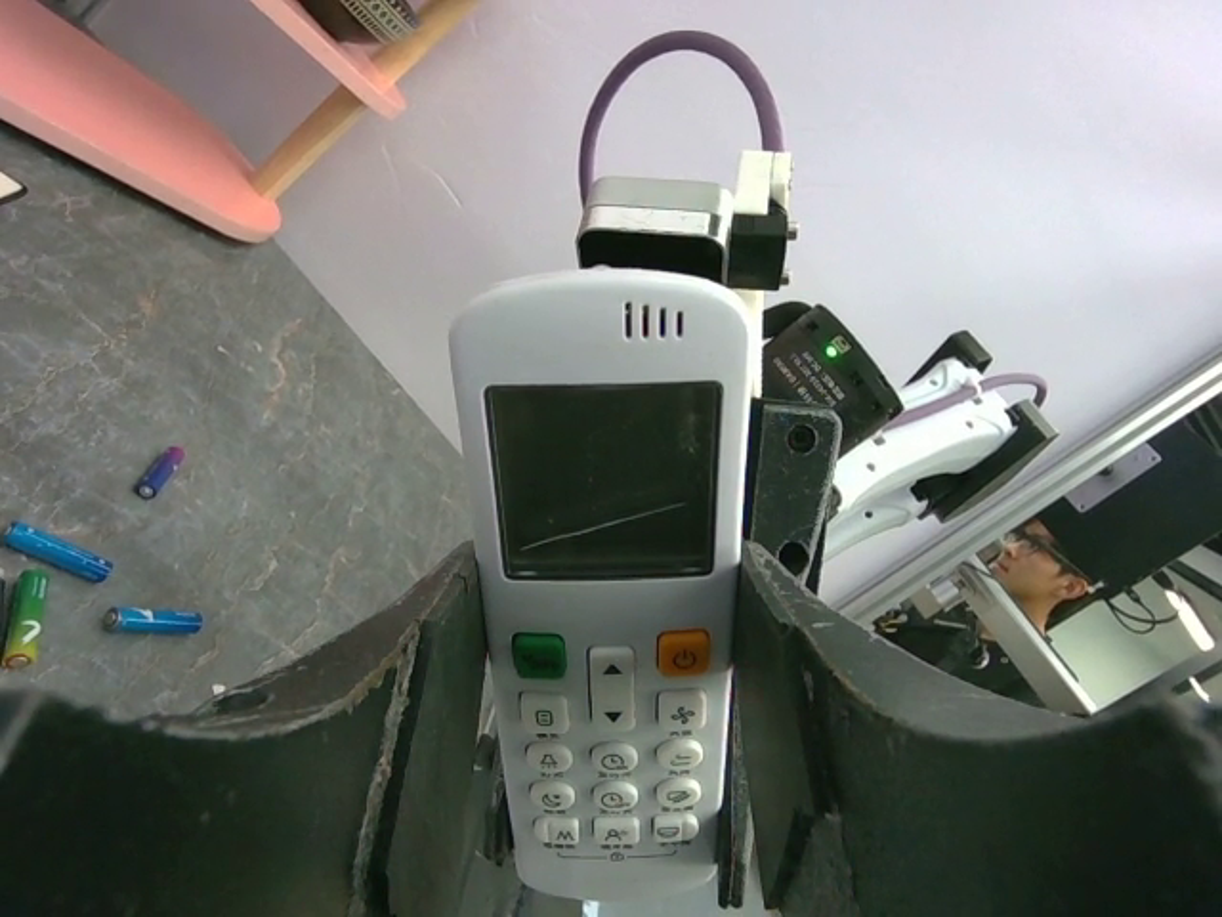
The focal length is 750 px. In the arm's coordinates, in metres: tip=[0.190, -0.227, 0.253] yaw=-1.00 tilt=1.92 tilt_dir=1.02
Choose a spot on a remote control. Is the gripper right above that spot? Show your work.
Remote control: at (604, 381)
Going straight down, the gripper lands: below the image
Gap right in the image ≈ -0.031 m
Gap up in the image ≈ -0.023 m, after correcting for the viewing angle (in raw pixels, the point is above the landing spot)
Image right, in the arm's axes = (cos(yaw), sin(yaw)) = (cos(-1.00), sin(-1.00)) = (0.540, -0.841)
Image up, in the arm's axes = (-sin(yaw), cos(yaw)) = (0.841, 0.540)
Move = gap right × image right + gap up × image up = -0.031 × (0.540, -0.841) + (-0.023) × (0.841, 0.540) = (-0.036, 0.014) m
Goal = tip + move = (0.190, -0.227) + (-0.036, 0.014) = (0.154, -0.213) m
Distance to move = √((-0.036)² + 0.014²) = 0.039 m
Lined up (within 0.02 m)? 0.039 ≥ 0.02, so no
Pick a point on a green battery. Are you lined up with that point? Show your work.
Green battery: at (31, 583)
Going straight down, the gripper lands: below the image
Gap right in the image ≈ -0.101 m
Gap up in the image ≈ 0.139 m
Image right, in the arm's axes = (cos(yaw), sin(yaw)) = (cos(-1.00), sin(-1.00)) = (0.540, -0.841)
Image up, in the arm's axes = (-sin(yaw), cos(yaw)) = (0.841, 0.540)
Move = gap right × image right + gap up × image up = -0.101 × (0.540, -0.841) + 0.139 × (0.841, 0.540) = (0.062, 0.160) m
Goal = tip + move = (0.190, -0.227) + (0.062, 0.160) = (0.252, -0.067) m
Distance to move = √(0.062² + 0.160²) = 0.172 m
Lined up (within 0.02 m)? 0.172 ≥ 0.02, so no
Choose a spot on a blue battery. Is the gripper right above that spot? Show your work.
Blue battery: at (121, 619)
Going straight down, the gripper lands: below the image
Gap right in the image ≈ -0.067 m
Gap up in the image ≈ 0.157 m
Image right, in the arm's axes = (cos(yaw), sin(yaw)) = (cos(-1.00), sin(-1.00)) = (0.540, -0.841)
Image up, in the arm's axes = (-sin(yaw), cos(yaw)) = (0.841, 0.540)
Move = gap right × image right + gap up × image up = -0.067 × (0.540, -0.841) + 0.157 × (0.841, 0.540) = (0.096, 0.141) m
Goal = tip + move = (0.190, -0.227) + (0.096, 0.141) = (0.286, -0.086) m
Distance to move = √(0.096² + 0.141²) = 0.171 m
Lined up (within 0.02 m)? 0.171 ≥ 0.02, so no
